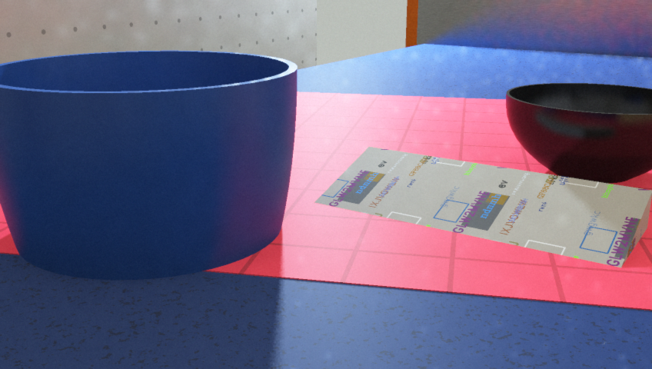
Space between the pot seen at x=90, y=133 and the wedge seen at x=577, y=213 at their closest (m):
0.020 m
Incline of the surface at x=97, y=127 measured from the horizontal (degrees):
88 degrees
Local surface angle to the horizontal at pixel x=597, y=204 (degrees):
18 degrees
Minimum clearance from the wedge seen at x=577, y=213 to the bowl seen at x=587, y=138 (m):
0.030 m
